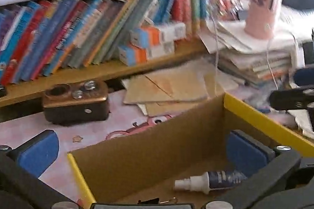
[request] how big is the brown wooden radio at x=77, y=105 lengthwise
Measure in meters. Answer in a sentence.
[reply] Lengthwise, the brown wooden radio at x=77, y=105 comes in at around 0.133 meters.
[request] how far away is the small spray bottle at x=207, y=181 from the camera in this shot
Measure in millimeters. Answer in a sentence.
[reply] The distance from the camera to the small spray bottle at x=207, y=181 is 326 millimeters.
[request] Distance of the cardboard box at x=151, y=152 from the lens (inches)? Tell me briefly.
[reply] The depth of the cardboard box at x=151, y=152 is 13.1 inches.
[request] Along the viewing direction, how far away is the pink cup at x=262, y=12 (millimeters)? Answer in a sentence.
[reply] From the lens, the pink cup at x=262, y=12 is about 614 millimeters away.
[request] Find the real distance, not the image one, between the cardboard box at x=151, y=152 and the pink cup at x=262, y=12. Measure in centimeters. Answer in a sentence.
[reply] The segment joining the cardboard box at x=151, y=152 and the pink cup at x=262, y=12 has a length of 48.3 centimeters.
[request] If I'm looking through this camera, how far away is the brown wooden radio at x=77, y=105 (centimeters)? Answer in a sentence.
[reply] The brown wooden radio at x=77, y=105 lies at roughly 49.5 centimeters from the camera.
